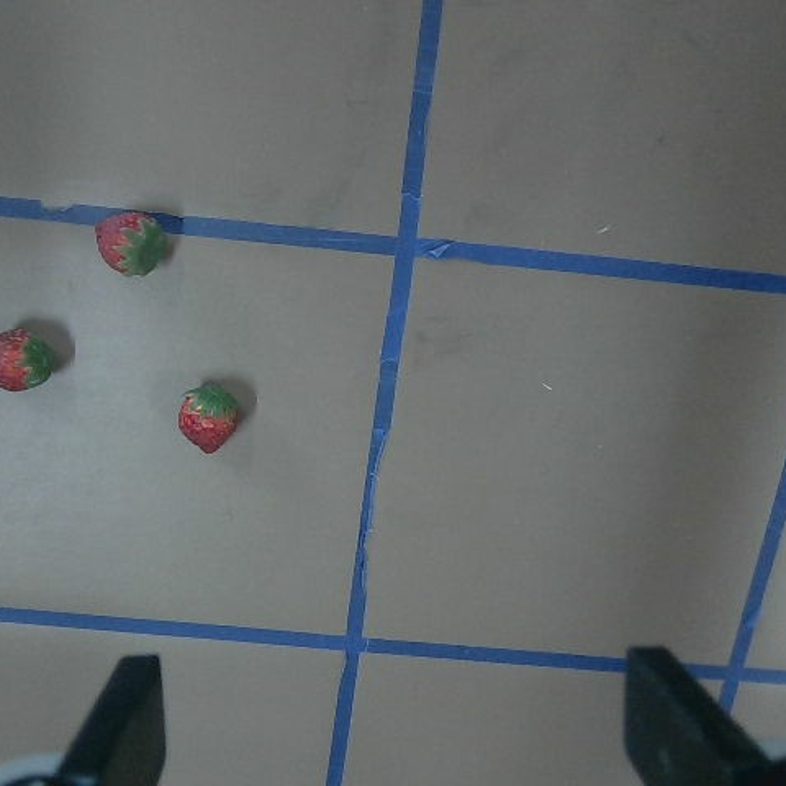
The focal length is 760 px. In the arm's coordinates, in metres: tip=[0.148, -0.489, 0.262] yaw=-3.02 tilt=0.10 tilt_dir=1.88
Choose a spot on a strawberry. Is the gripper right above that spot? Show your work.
Strawberry: at (210, 408)
Where the gripper would land: (349, 407)
Offset right in the image ≈ -0.073 m
Offset up in the image ≈ 0.007 m
Image right, in the arm's axes = (cos(yaw), sin(yaw)) = (cos(-3.02), sin(-3.02)) = (-0.993, -0.121)
Image up, in the arm's axes = (-sin(yaw), cos(yaw)) = (0.121, -0.993)
Move = offset right * image right + offset up * image up = -0.073 * (-0.993, -0.121) + 0.007 * (0.121, -0.993) = (0.073, 0.002) m
Target = tip + move = (0.148, -0.489) + (0.073, 0.002) = (0.221, -0.487) m
Distance to move = sqrt(0.073^2 + 0.002^2) = 0.073 m
Lined up (within 0.02 m)? 0.073 >= 0.02, so no
